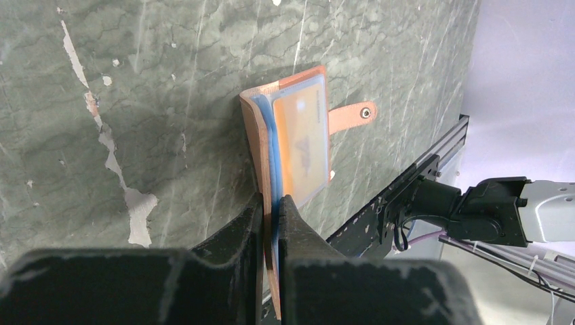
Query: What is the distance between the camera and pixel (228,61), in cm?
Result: 16.9
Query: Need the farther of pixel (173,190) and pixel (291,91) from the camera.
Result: pixel (291,91)
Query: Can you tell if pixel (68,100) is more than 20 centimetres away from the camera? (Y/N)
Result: N
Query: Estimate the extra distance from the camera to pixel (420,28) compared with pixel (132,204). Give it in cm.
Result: 19.0
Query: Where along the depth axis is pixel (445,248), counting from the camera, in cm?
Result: 90.4
